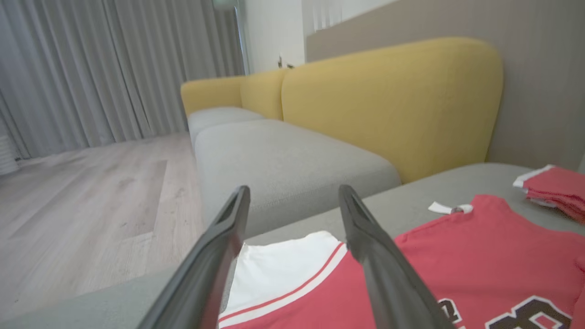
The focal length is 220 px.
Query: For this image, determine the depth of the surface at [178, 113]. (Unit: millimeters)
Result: 3090 mm
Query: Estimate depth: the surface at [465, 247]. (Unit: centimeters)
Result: 26.3 cm
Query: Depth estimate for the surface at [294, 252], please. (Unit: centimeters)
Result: 29.1 cm
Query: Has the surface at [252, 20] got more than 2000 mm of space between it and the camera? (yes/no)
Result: Yes
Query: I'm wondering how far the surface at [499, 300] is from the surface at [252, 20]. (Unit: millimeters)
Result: 3059 mm
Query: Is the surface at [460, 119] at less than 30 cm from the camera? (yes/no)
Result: No
